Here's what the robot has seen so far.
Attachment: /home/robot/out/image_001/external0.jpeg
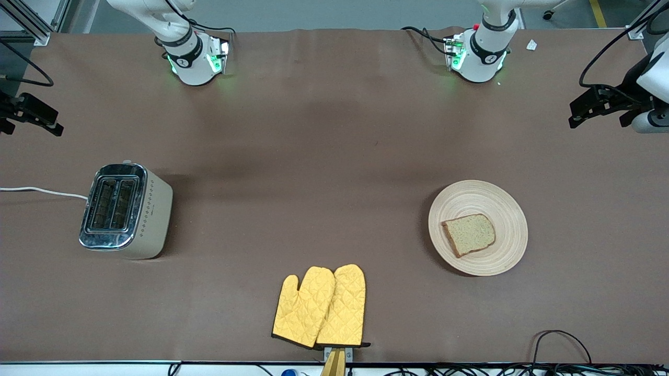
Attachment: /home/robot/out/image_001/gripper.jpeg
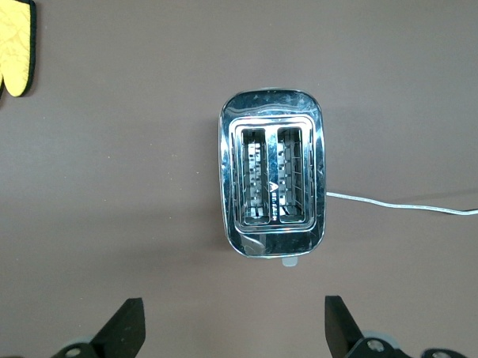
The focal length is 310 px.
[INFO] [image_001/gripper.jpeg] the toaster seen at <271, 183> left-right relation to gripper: right
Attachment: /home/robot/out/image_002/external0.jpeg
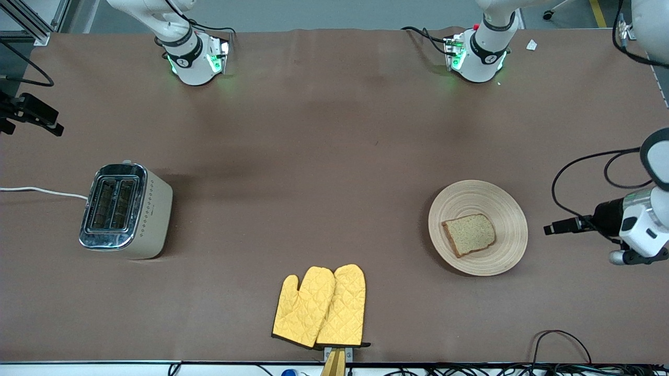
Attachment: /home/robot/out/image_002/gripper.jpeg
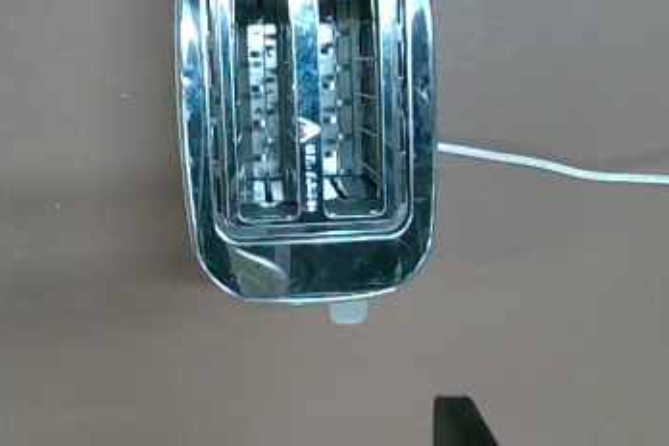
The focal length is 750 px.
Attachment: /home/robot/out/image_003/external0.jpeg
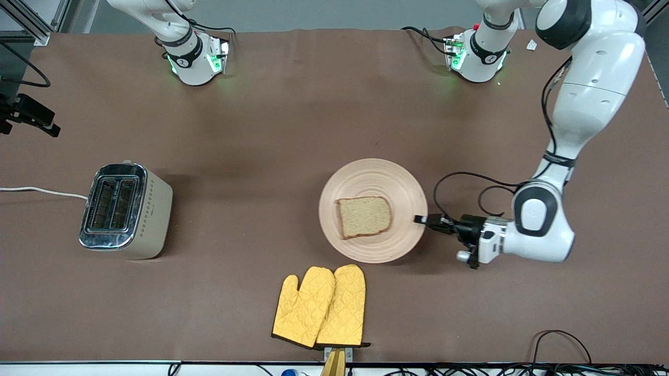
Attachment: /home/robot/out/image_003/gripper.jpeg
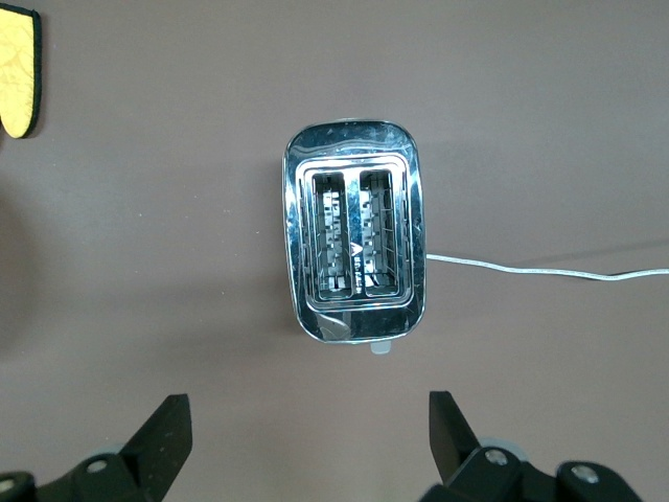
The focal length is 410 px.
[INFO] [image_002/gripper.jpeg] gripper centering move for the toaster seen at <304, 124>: 3.8 cm right, 3.7 cm up
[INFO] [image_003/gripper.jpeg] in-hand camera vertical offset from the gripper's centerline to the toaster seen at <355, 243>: 3.6 cm up
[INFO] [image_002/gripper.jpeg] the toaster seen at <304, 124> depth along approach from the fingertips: 28.9 cm
